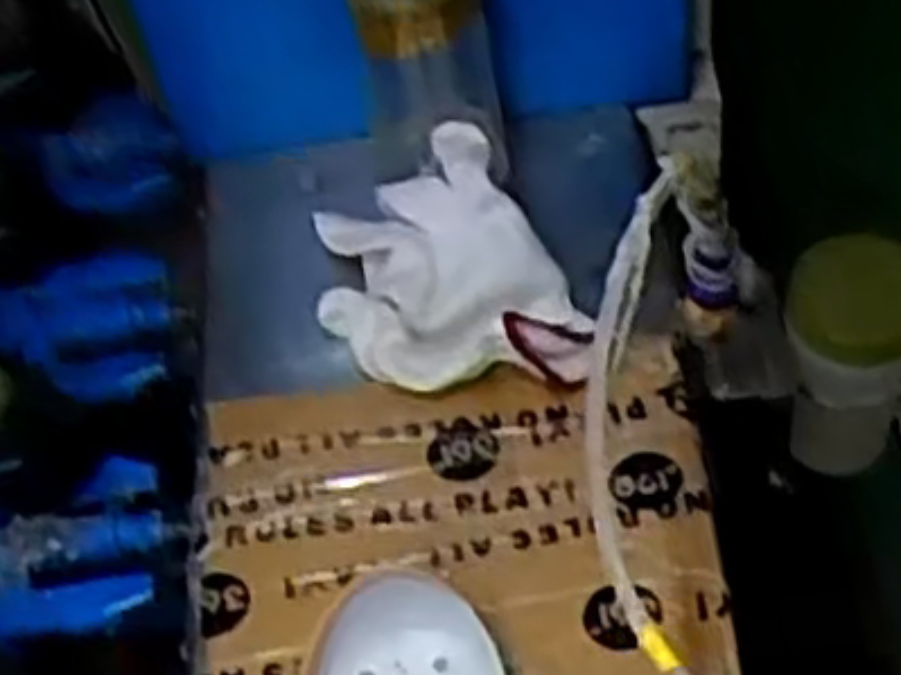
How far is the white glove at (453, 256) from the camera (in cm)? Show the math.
Opposite edges: (317, 320), (593, 320)
True size ≈ 13.1 cm
Size in the image = 593 - 317 = 276 px
Focal length ≈ 1570 px
Distance = focal length * true size / size in the image = 1570 * 13.1 / 276 = 74.5 cm
